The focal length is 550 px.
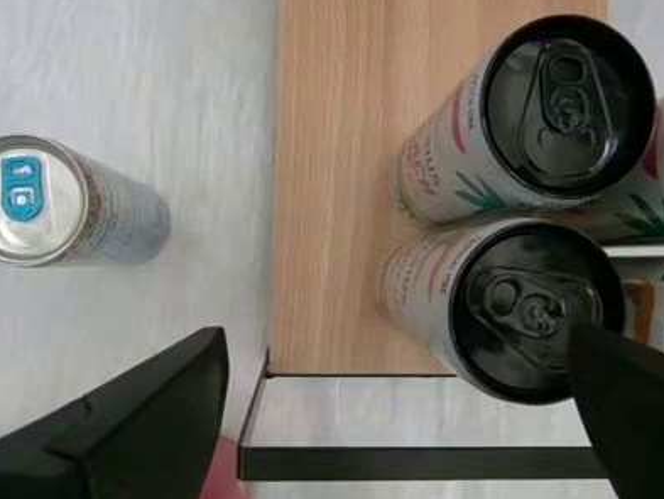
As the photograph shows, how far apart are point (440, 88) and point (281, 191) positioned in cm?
11.0

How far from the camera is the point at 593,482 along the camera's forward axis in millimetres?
364

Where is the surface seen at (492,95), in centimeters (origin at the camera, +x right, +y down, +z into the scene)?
(4.7, -4.5, 16.1)

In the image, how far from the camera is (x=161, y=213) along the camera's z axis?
0.331 m

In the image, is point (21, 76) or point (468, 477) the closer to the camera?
point (468, 477)

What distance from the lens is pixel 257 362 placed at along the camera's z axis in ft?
1.154

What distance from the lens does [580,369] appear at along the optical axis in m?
0.104

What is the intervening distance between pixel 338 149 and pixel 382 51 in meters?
0.062

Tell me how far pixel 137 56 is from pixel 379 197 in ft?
0.588

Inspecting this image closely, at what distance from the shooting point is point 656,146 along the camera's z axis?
0.176m

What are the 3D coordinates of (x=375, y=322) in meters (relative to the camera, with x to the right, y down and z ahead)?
(0.025, 0.042, 0.311)

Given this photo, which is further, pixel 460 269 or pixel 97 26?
pixel 97 26

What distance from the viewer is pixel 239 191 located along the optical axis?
0.354 metres

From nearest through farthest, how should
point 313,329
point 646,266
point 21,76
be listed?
point 646,266, point 313,329, point 21,76

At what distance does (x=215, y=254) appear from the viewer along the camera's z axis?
35.2cm

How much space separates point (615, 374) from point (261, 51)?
31.7 cm

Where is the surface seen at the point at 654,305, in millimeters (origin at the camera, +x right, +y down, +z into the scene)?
(107, 18, 177)

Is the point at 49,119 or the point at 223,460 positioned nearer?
the point at 223,460

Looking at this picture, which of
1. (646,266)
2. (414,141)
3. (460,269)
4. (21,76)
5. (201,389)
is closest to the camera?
(201,389)

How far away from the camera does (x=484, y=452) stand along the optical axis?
17.6 cm

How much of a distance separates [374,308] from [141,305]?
150 mm

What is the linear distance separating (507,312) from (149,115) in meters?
0.274

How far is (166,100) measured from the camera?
0.352 meters
